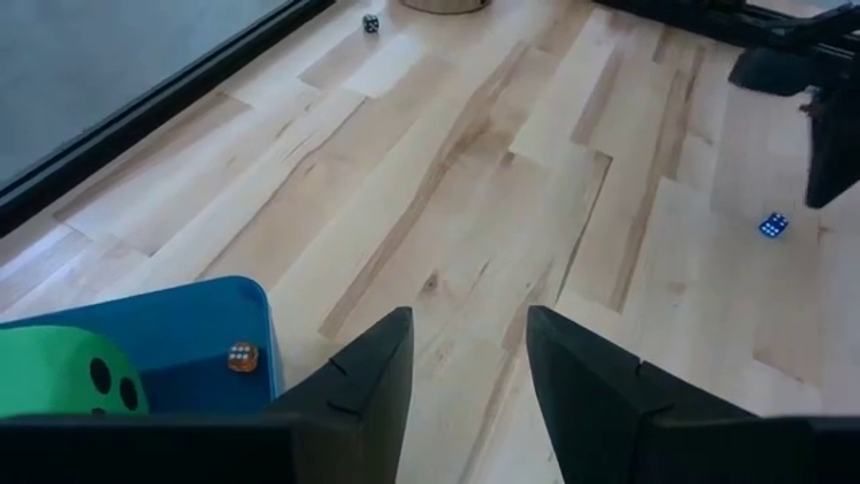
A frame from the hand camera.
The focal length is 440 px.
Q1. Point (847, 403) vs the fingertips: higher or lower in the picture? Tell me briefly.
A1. Point (847, 403) is lower in the picture.

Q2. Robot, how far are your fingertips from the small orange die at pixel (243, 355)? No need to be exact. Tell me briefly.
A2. I estimate 19 cm.

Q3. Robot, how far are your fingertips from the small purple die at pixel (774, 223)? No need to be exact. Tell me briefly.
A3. I estimate 37 cm.

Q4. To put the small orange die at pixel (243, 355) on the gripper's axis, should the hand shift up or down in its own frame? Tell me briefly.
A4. Move the gripper down.

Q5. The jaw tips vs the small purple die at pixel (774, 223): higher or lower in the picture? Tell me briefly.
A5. In the picture, the jaw tips appear lower than the small purple die at pixel (774, 223).

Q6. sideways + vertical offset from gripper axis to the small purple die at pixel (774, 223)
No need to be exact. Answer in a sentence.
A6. It's 27 cm right and 5 cm down in the gripper's frame.

